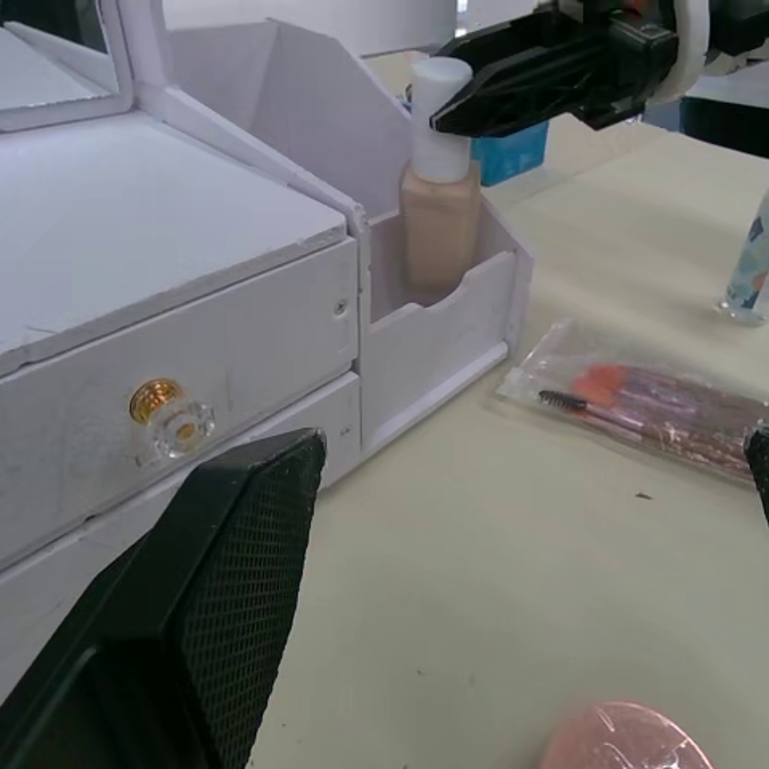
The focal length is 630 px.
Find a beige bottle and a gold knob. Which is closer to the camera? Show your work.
Beige bottle: pixel (442, 180), depth ≈ 27.4 cm
Gold knob: pixel (154, 393), depth ≈ 16.6 cm
Comparison: 16.6 < 27.4
Closer: gold knob
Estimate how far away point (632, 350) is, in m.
0.36
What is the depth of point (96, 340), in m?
0.15
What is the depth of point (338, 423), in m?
0.24
